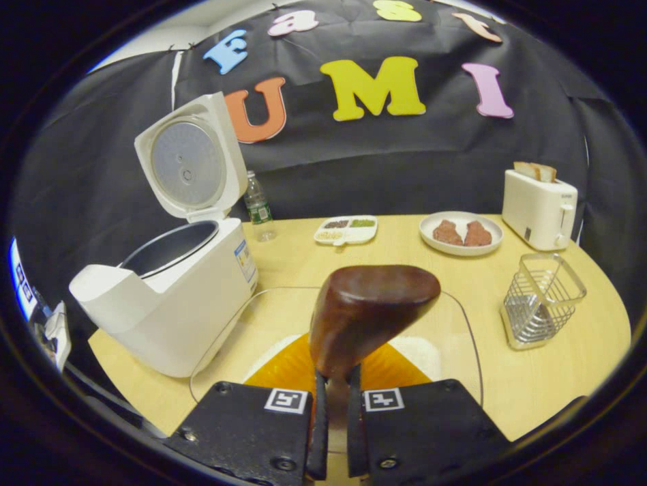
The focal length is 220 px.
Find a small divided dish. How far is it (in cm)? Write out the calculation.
Location: (345, 230)
Edge pixels: (314, 234), (377, 227)
Apparent span = sqrt((377 - 314)^2 + (234 - 227)^2) = 63 px
Physical span ≈ 16.3 cm
Distance from the camera = focal length * physical span / apparent span = 220 * 16.3 / 63 = 56.9 cm
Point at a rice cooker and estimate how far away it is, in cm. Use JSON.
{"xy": [166, 302], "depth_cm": 17.1}
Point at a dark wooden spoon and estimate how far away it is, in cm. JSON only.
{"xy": [370, 312], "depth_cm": 5.9}
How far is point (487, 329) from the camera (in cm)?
21.7
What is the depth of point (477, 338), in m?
0.210
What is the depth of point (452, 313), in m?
0.263
